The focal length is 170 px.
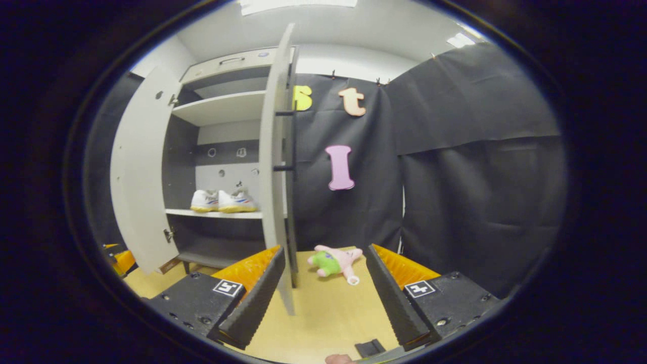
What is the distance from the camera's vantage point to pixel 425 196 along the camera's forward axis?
817 millimetres

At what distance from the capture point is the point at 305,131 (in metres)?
0.945

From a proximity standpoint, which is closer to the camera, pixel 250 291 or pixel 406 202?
pixel 250 291

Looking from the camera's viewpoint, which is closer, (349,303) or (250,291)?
(250,291)

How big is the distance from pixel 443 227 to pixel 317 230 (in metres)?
0.747

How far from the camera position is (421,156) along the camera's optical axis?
2.696ft

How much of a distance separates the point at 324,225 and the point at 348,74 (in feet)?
4.297

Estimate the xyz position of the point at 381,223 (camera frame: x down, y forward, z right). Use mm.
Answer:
(286, 1014, 381)

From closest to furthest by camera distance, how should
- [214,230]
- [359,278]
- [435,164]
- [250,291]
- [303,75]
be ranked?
[250,291], [359,278], [214,230], [435,164], [303,75]

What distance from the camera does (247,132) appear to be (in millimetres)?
664

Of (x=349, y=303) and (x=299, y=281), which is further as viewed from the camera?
(x=299, y=281)

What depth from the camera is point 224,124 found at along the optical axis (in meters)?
0.639

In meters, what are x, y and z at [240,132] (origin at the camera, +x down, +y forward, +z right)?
(-0.292, 0.658, -0.401)

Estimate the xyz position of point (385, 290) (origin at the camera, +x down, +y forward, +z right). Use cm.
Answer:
(8.1, 8.3, 4.2)

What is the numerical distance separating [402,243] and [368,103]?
117.8cm

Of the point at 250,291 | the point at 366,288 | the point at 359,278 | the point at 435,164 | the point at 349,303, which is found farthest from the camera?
the point at 435,164

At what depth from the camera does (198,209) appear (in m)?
0.391

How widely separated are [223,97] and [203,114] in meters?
0.175

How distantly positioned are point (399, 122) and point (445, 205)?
2.223ft

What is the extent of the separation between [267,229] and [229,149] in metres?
0.650

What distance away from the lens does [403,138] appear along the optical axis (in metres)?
0.937

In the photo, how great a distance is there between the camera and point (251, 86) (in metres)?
0.554

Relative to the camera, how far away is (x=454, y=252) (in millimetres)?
582
